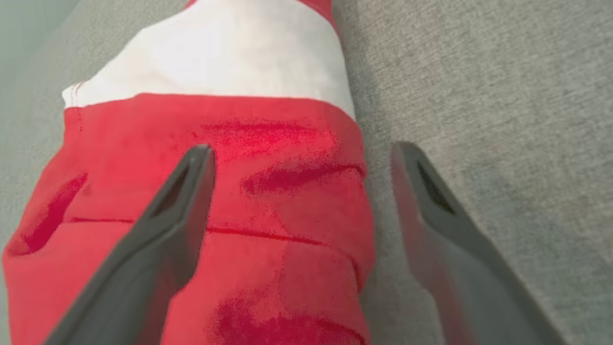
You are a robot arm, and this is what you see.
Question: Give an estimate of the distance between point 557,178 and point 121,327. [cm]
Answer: Roughly 10.5 cm in a straight line.

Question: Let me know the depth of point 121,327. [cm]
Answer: Approximately 6.7 cm.

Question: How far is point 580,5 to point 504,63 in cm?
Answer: ~2.3 cm

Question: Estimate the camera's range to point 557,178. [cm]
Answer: I'd estimate 11.6 cm.

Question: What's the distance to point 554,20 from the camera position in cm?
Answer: 11.8 cm or so.

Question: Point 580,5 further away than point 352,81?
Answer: no

